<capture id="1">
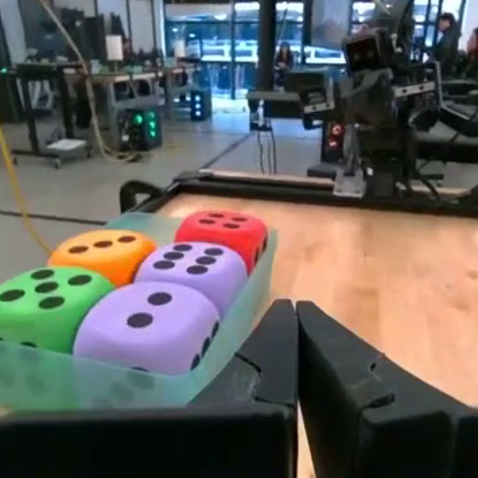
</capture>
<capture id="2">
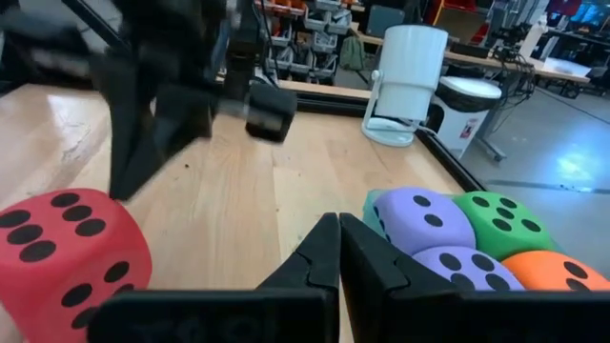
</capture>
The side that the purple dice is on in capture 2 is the right.
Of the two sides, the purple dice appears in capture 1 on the left.
